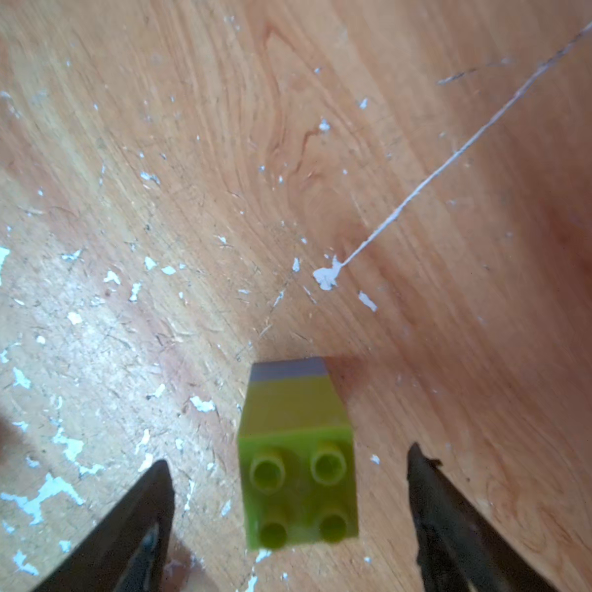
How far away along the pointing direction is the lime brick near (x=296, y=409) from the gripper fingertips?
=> Looks like 0.5 in.
